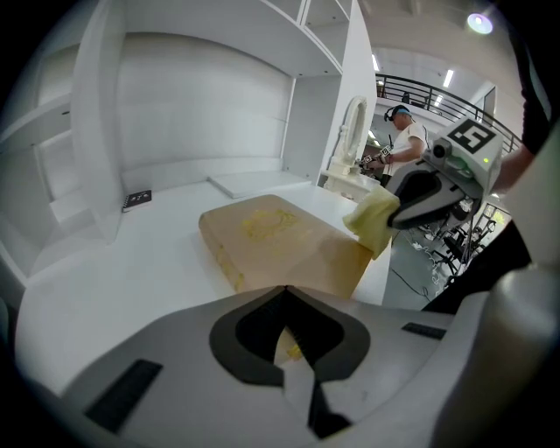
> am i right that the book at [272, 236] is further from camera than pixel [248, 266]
yes
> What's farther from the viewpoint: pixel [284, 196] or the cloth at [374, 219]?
pixel [284, 196]
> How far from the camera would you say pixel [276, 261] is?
14.6 cm
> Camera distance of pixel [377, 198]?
13.0 cm
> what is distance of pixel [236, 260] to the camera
13.7 cm
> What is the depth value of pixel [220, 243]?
15.3 cm
